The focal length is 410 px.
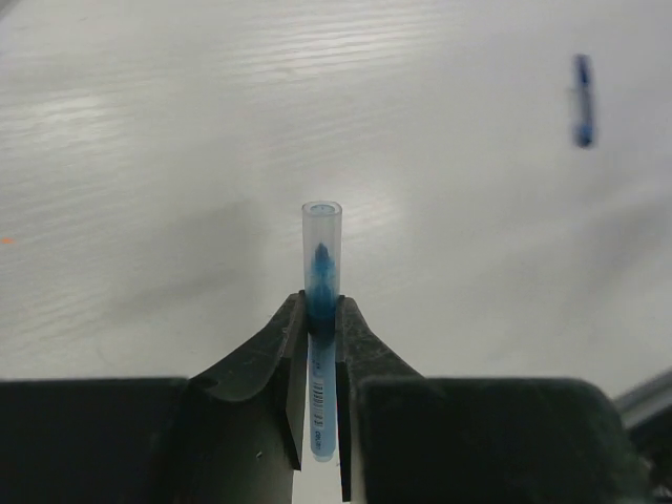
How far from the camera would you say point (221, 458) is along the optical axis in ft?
0.15

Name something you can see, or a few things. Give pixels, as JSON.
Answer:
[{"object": "light blue pen", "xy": [322, 411]}]

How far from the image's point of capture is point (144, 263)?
0.17m

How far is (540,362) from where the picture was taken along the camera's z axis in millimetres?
294

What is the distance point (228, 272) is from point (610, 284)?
0.27m

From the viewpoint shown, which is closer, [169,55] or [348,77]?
[169,55]

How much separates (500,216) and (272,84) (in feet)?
0.48

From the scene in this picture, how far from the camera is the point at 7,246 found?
155 mm

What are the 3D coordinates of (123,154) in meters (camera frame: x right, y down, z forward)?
(-0.084, -0.040, 0.159)

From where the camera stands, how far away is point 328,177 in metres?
0.19

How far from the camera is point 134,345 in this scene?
18.4 centimetres

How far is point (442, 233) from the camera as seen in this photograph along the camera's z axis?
0.23 m

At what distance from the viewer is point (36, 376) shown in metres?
0.17

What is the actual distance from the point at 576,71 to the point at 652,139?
0.09 metres

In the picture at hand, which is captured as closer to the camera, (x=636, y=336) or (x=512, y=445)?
(x=512, y=445)

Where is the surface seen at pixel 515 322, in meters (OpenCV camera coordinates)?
(0.117, 0.043, 0.271)

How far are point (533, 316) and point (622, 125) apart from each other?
0.13 metres

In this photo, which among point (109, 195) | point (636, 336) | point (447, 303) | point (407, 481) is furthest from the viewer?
point (636, 336)
